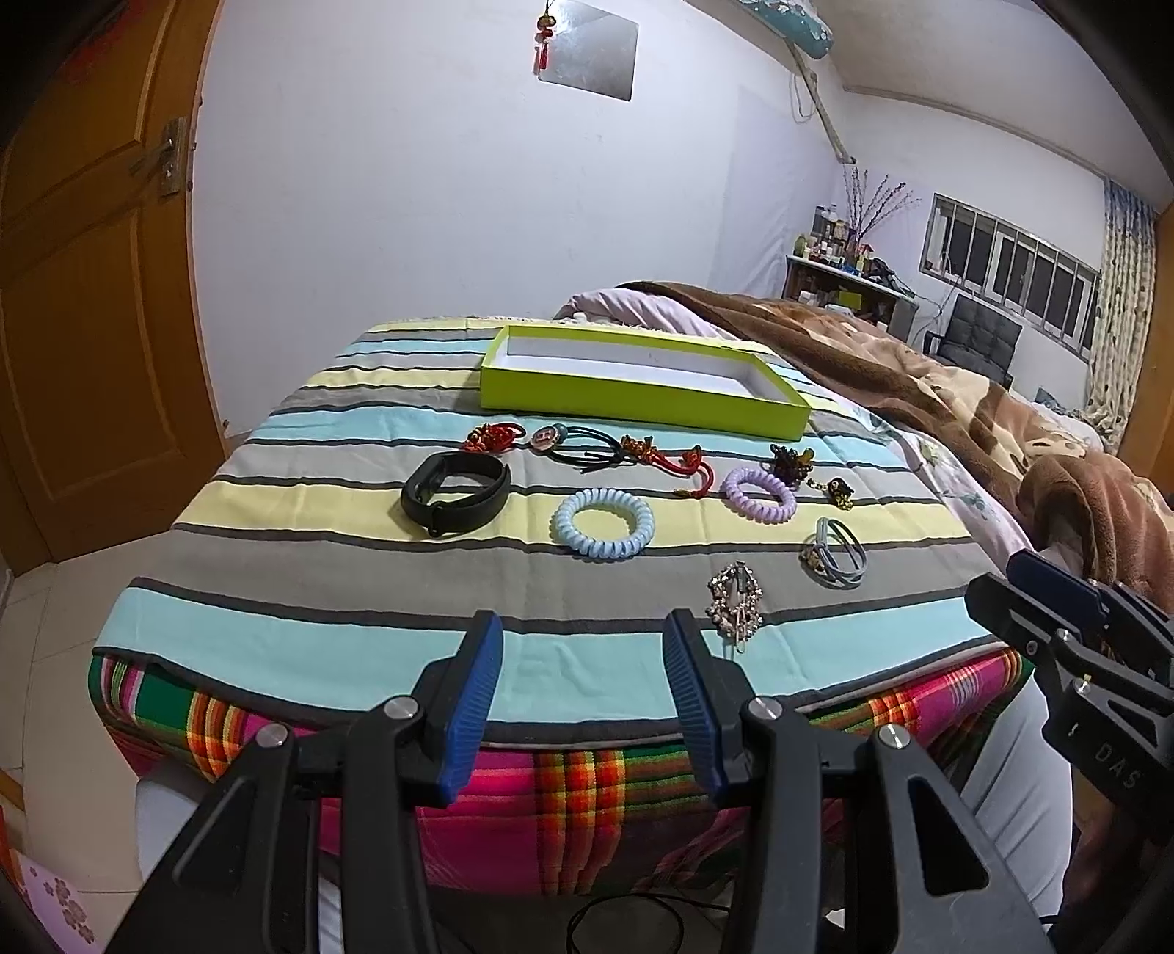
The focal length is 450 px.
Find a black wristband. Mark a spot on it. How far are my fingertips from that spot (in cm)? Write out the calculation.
Where the fingertips would meet: at (578, 621), depth: about 13.1 cm
Black wristband: at (462, 514), depth: about 22.1 cm
Ahead = object depth - fingertip depth = 22.1 - 13.1 = 9.0 cm
Right of the fingertips: about -5.8 cm
Down from the fingertips: about -2.9 cm
Total distance = sqrt(ahead^2 + right^2 + down^2) = sqrt(9.0^2 + (-5.8)^2 + (-2.9)^2) = 11.1 cm
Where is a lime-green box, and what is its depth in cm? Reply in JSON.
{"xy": [548, 359], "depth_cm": 45.2}
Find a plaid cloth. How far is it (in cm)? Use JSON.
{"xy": [609, 820], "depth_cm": 12.7}
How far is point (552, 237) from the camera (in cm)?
136.5
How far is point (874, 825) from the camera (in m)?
0.05
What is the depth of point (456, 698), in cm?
7.9
